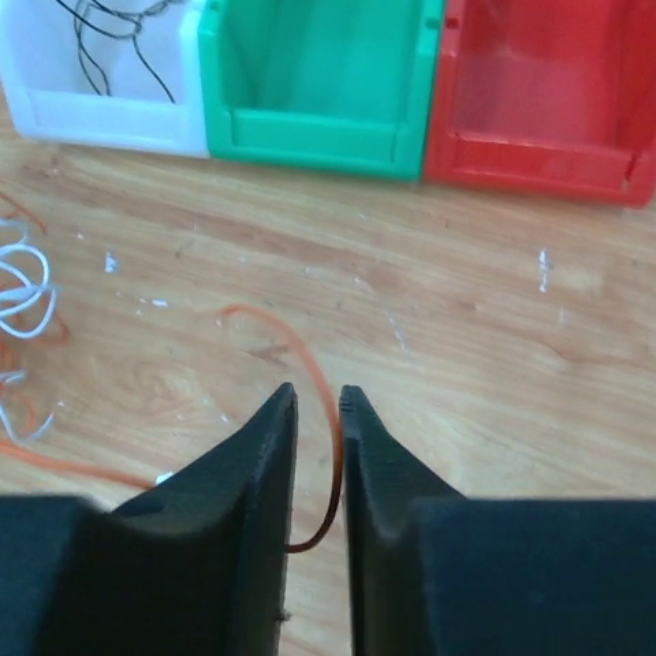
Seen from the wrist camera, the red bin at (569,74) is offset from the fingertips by 0.144m right.
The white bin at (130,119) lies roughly 0.255m from the fingertips.
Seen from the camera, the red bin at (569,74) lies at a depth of 0.361m.
